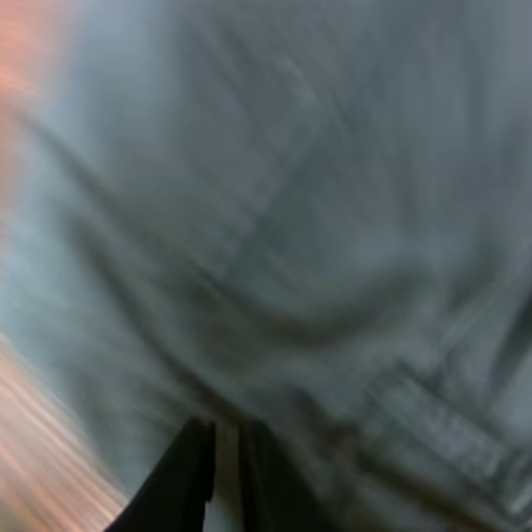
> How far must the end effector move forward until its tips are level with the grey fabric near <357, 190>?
0.103 m.
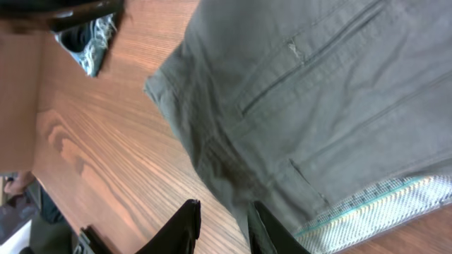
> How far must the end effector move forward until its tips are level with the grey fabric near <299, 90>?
0.144 m.
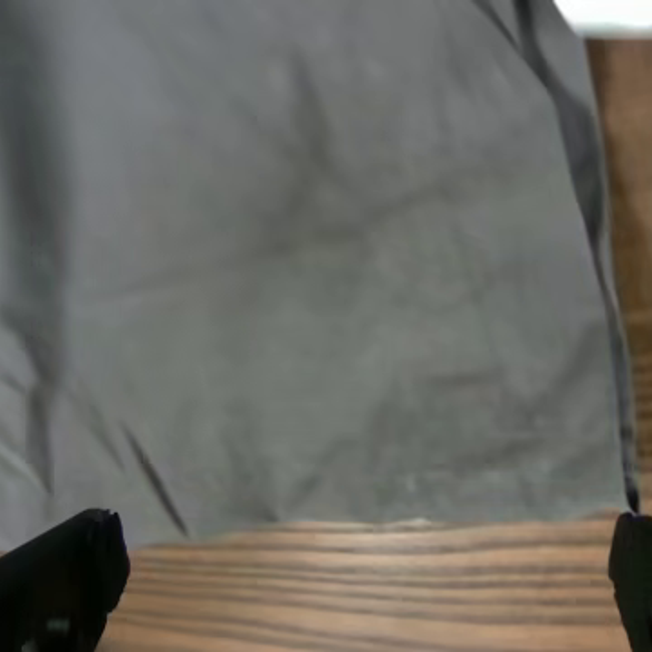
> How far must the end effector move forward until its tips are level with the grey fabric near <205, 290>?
0.121 m.
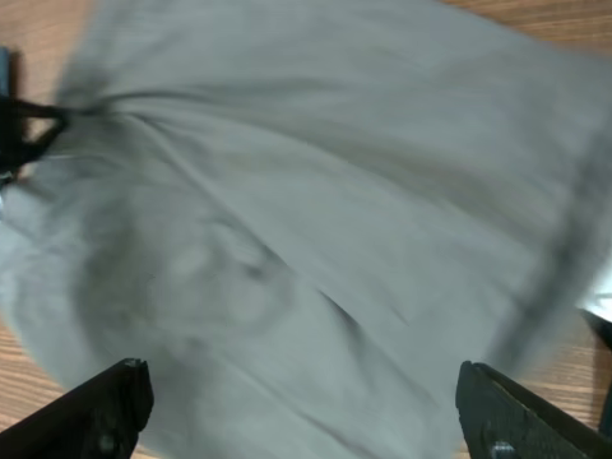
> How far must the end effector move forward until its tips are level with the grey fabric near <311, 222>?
0.254 m.
